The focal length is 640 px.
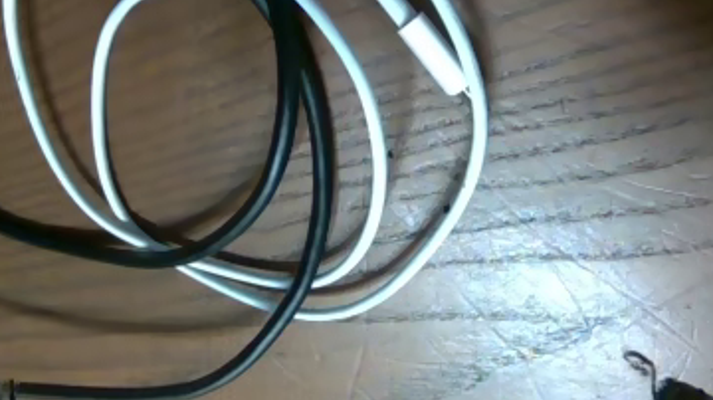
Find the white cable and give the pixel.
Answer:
(418, 44)

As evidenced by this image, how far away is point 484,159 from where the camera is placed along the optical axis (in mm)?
139

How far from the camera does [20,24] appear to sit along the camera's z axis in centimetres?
15.0

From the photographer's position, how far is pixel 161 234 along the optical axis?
168 mm

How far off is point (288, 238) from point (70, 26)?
72 mm

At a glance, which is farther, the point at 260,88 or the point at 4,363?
the point at 4,363

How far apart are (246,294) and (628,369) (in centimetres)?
9.5

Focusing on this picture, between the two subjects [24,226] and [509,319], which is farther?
[24,226]

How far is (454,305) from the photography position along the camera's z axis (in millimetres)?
157

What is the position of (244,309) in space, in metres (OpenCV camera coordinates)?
(-0.031, 0.030, 0.173)

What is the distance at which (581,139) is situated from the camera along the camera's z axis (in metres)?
0.133

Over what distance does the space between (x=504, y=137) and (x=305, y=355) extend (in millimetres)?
81

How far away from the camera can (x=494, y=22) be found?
5.00 inches

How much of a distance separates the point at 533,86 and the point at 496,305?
0.175ft

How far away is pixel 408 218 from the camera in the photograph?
0.149 meters

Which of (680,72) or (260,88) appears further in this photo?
(260,88)

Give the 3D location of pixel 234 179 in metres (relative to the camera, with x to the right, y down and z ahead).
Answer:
(-0.030, -0.005, 0.156)

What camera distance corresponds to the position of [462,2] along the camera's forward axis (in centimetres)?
12.7
